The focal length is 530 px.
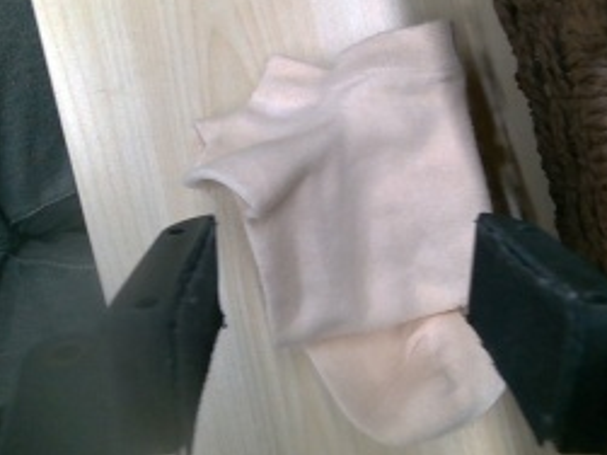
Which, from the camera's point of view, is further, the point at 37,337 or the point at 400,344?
the point at 37,337

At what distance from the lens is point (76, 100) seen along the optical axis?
0.680 ft

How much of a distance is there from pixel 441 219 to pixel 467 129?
0.029 meters

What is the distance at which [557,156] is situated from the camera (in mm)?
172

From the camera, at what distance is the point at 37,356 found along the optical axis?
0.066 m

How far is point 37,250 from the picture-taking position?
352mm

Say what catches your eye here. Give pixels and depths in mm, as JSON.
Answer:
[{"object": "beige sock", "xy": [356, 248], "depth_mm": 175}]

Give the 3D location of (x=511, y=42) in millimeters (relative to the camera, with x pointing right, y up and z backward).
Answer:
(72, 64, -182)

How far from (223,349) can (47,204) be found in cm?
20.8

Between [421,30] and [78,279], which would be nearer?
[421,30]

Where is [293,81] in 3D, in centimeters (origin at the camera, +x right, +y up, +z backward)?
(-0.4, 5.4, -19.3)

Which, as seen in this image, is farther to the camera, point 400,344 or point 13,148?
point 13,148

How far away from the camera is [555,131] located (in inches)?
6.61

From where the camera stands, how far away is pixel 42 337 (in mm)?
324

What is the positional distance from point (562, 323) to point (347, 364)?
11.8 cm

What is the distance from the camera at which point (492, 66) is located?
0.616 feet

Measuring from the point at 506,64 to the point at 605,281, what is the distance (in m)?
0.132

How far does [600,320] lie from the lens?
7.0cm
